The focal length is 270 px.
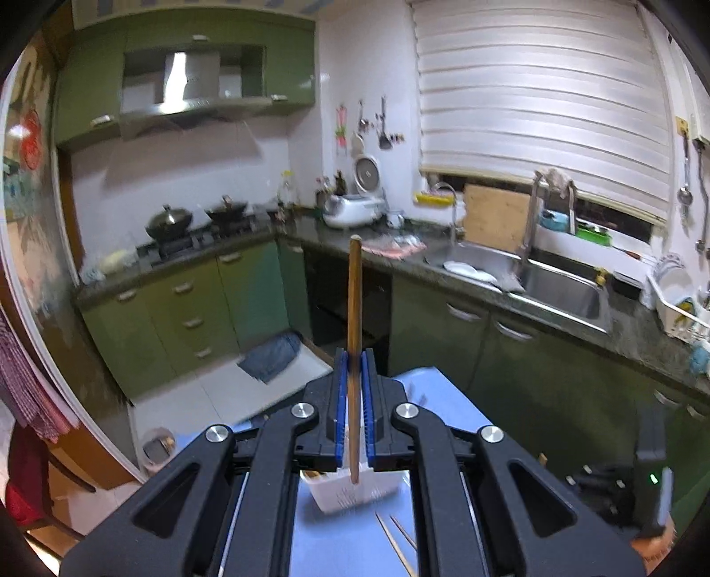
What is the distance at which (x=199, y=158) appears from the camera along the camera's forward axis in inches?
61.27

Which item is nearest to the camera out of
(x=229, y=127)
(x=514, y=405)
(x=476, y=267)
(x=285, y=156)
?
(x=514, y=405)

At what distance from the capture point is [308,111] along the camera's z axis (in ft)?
5.581

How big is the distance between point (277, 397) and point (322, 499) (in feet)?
4.211

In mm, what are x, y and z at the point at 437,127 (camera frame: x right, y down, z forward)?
(469, -904, 1272)

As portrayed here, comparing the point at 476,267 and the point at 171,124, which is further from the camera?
the point at 171,124

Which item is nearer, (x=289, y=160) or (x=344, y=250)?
(x=344, y=250)

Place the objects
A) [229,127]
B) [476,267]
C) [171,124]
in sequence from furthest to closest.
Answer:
[229,127] → [171,124] → [476,267]

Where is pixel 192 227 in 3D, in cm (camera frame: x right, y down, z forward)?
(-115.9, -45.5, 169.4)

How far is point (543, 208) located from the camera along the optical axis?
1027 mm

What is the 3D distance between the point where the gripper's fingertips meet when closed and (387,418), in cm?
5.6

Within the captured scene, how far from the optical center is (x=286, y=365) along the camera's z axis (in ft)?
5.569

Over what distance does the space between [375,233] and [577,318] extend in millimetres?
1033

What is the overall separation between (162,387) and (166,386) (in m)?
0.028

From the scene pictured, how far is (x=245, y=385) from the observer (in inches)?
60.42

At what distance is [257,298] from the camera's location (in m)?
1.677

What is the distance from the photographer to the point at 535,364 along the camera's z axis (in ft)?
2.231

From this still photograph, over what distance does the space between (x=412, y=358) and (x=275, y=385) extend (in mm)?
884

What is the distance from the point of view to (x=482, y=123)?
107.6 centimetres

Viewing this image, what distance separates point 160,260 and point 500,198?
180.1cm

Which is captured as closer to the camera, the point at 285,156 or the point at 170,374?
the point at 170,374

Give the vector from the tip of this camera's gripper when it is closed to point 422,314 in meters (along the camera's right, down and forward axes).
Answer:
(0.256, 0.054, 0.853)

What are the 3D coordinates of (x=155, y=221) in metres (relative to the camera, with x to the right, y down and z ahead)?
(-1.134, -0.395, 1.236)

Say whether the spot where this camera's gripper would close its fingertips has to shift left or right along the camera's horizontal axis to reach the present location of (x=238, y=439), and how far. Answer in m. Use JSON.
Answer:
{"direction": "left", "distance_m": 0.033}

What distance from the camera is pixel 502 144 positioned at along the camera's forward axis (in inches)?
41.14

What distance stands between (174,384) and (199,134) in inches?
67.61

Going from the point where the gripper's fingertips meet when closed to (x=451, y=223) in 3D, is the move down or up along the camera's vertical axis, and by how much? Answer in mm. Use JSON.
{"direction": "up", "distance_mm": 357}
